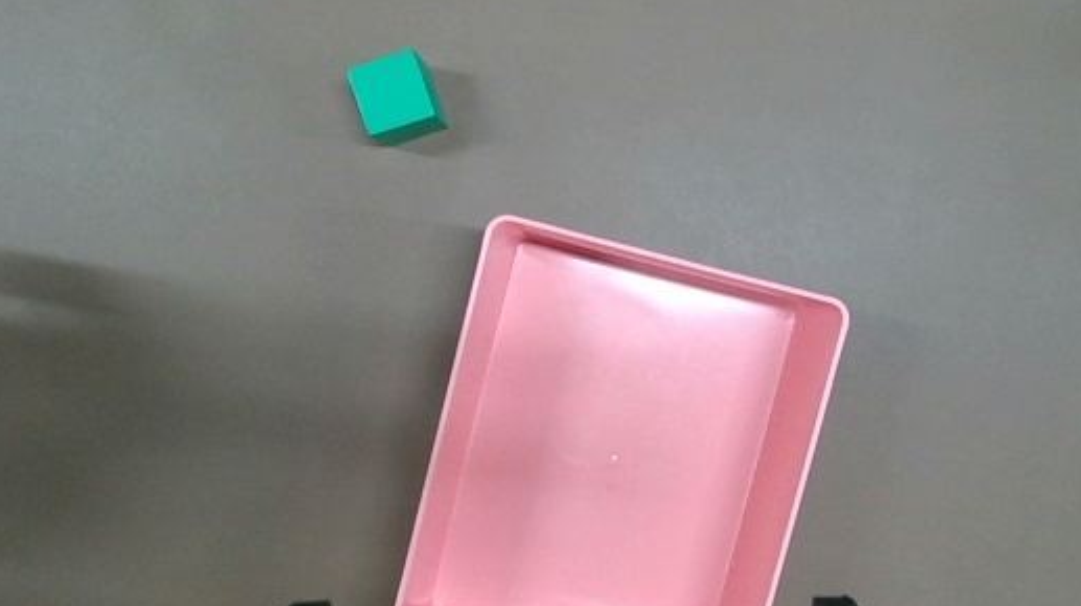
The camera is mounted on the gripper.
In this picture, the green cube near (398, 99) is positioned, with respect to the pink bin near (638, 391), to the left.
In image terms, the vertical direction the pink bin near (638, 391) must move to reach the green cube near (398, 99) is up.
